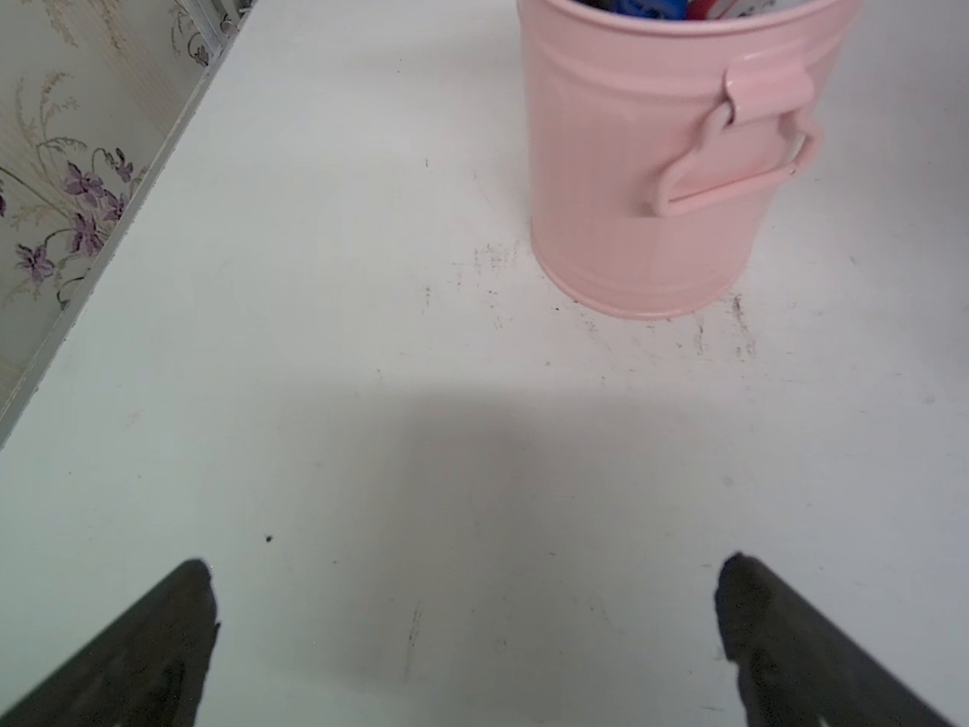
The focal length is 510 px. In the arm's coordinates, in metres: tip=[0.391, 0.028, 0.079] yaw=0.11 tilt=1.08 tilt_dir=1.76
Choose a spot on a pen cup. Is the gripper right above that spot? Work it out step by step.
Pen cup: pixel (670, 109)
Going straight down, the gripper lands at: (512, 618)
Error right in the picture ≈ 0.049 m
Error up in the picture ≈ 0.088 m
Picture right, in the arm's axes = (cos(yaw), sin(yaw)) = (cos(0.11), sin(0.11)) = (0.994, 0.110)
Picture up, in the arm's axes = (-sin(yaw), cos(yaw)) = (-0.110, 0.994)
Move = error right · picture right + error up · picture up = 0.049 · (0.994, 0.110) + 0.088 · (-0.110, 0.994) = (0.039, 0.093) m
New position = tip + move = (0.391, 0.028) + (0.039, 0.093) = (0.430, 0.121) m
Distance to move = √(0.039² + 0.093²) = 0.101 m
Lined up (within 0.02 m)? 0.101 ≥ 0.02, so no
